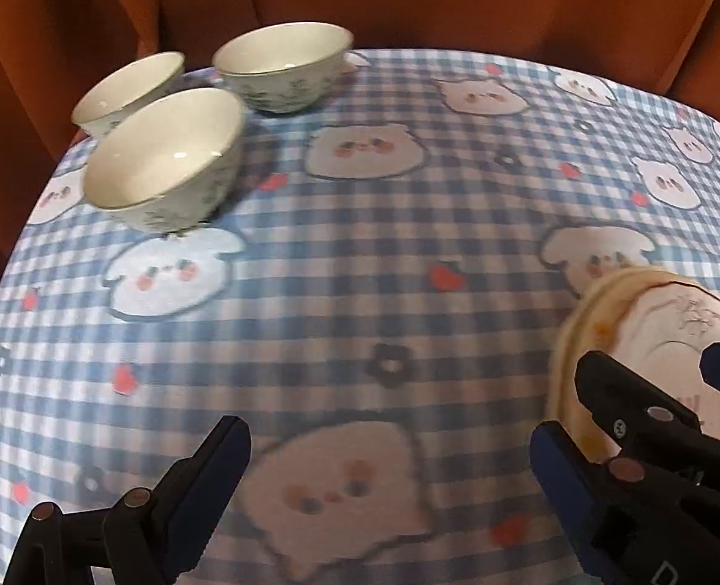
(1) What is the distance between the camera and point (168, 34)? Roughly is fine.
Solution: 34 centimeters from the camera.
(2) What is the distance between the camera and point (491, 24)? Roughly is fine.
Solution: 37 centimeters from the camera.
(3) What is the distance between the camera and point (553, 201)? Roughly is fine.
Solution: 28 centimeters from the camera.
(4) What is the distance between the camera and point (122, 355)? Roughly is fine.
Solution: 22 centimeters from the camera.
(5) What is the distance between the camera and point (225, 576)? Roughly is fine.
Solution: 15 centimeters from the camera.
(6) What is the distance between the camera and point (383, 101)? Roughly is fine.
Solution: 35 centimeters from the camera.
